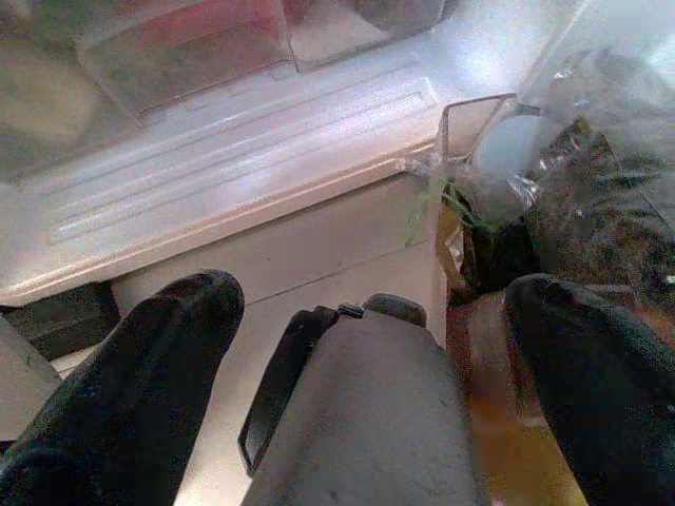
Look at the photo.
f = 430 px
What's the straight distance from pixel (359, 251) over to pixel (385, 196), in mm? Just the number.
62

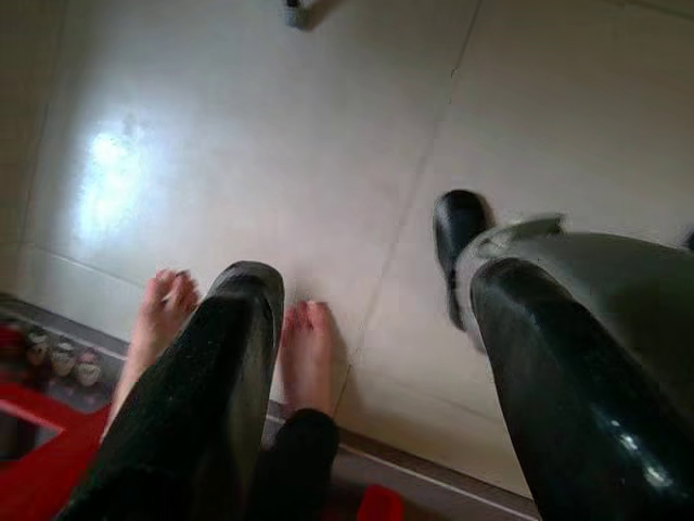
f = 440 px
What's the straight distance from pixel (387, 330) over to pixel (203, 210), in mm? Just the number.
333

